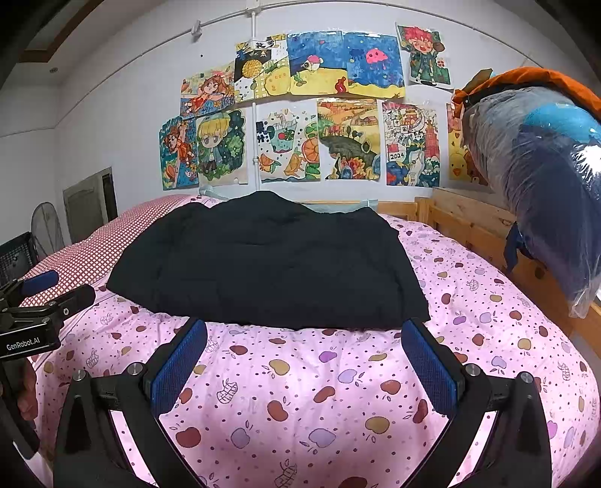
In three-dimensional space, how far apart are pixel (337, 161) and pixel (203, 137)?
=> 63.4 centimeters
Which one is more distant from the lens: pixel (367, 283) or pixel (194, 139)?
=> pixel (194, 139)
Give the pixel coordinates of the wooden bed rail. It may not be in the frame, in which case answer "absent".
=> (470, 225)
